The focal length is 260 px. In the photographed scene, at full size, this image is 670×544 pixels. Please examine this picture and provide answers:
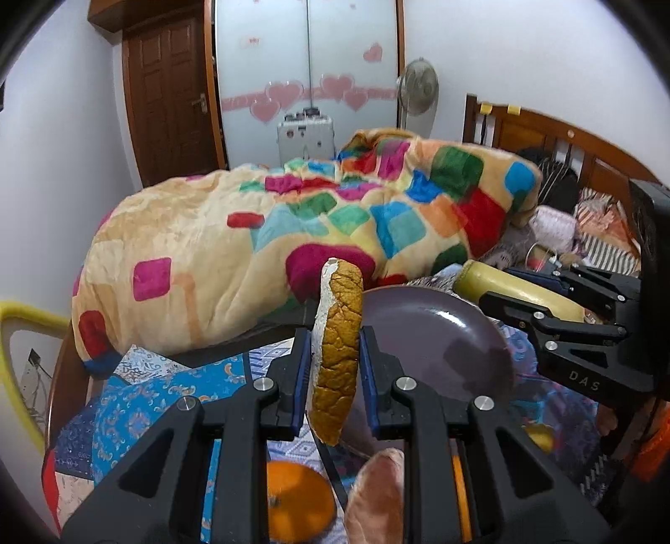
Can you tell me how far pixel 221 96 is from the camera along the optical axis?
1393 millimetres

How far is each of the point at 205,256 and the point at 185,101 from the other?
2263 millimetres

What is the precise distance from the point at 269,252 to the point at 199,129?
227.6cm

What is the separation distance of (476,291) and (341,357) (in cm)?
12.2

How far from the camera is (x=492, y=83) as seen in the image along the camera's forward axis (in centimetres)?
100.7

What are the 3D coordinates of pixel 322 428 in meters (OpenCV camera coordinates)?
(-0.006, 0.070, 0.098)

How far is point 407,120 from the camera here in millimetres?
1719

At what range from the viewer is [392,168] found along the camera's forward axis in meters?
0.789

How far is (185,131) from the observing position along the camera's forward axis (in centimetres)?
184.3

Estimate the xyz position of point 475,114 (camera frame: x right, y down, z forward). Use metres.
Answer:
(0.866, -0.970, 1.218)

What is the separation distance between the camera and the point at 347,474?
5.78 inches

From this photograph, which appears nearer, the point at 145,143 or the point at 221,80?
the point at 221,80

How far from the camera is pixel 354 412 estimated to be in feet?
0.613

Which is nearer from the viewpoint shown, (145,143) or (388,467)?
(388,467)

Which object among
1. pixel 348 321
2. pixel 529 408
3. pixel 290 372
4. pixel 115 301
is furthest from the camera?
pixel 115 301

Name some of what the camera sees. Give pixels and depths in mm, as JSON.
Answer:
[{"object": "upright melon slice", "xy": [338, 347], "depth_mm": 102}, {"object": "purple plate", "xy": [435, 334], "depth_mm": 242}]

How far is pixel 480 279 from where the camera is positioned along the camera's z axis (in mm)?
165

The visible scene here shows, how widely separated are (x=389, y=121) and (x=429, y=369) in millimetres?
2194
